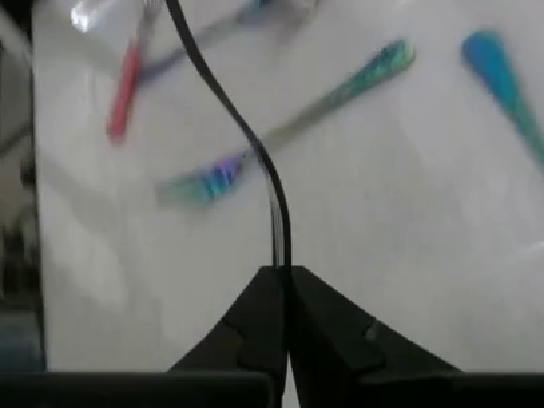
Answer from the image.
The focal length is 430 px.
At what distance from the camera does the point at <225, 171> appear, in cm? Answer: The camera sees the point at <225, 171> at a depth of 33.3 cm.
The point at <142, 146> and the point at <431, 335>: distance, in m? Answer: The actual distance between the point at <142, 146> and the point at <431, 335> is close to 0.291 m.
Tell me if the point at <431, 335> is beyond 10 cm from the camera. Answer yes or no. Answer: Yes.
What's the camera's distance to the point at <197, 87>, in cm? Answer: The estimated depth of the point at <197, 87> from the camera is 38.0 cm.
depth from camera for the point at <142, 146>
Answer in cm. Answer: The point at <142, 146> sits 39.8 cm from the camera.
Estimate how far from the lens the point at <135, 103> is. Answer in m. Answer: Relative to the camera, the point at <135, 103> sits at a depth of 0.420 m.
